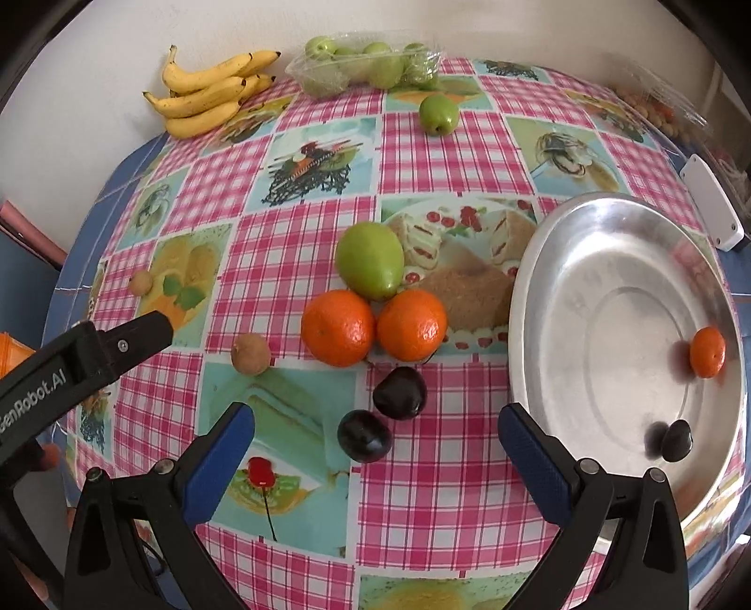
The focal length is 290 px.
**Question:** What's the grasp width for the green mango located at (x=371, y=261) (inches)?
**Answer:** About 1.5 in, judging by the image.

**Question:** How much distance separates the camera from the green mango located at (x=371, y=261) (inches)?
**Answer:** Estimated at 5.8 in.

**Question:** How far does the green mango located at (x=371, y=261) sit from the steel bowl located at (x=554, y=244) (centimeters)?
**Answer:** I'd say 10.9 cm.

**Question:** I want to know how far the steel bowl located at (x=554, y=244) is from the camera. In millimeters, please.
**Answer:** The depth is 141 mm.

